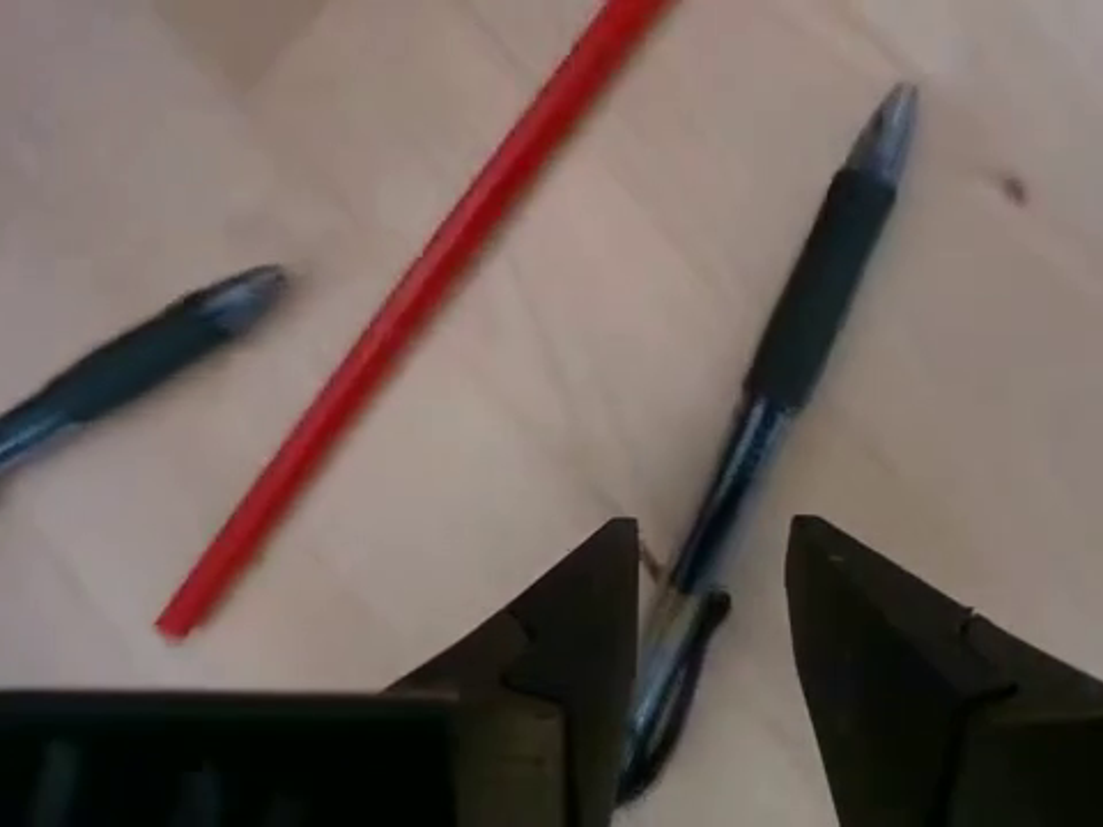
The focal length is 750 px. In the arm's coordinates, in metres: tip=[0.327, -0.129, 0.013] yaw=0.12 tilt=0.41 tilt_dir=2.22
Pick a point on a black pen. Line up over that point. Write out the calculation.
Black pen: at (777, 393)
Spot straight below the gripper: (728, 538)
Offset right in the picture ~ 0.008 m
Offset up in the picture ~ 0.023 m
Picture right, in the arm's axes = (cos(yaw), sin(yaw)) = (cos(0.12), sin(0.12)) = (0.993, 0.120)
Picture up, in the arm's axes = (-sin(yaw), cos(yaw)) = (-0.120, 0.993)
Move = offset right * picture right + offset up * picture up = 0.008 * (0.993, 0.120) + 0.023 * (-0.120, 0.993) = (0.005, 0.024) m
Goal = tip + move = (0.327, -0.129) + (0.005, 0.024) = (0.332, -0.105) m
Distance to move = sqrt(0.005**2 + 0.024**2) = 0.025 m
Lined up before the move (within 0.02 m)? 0.025 >= 0.02, so no
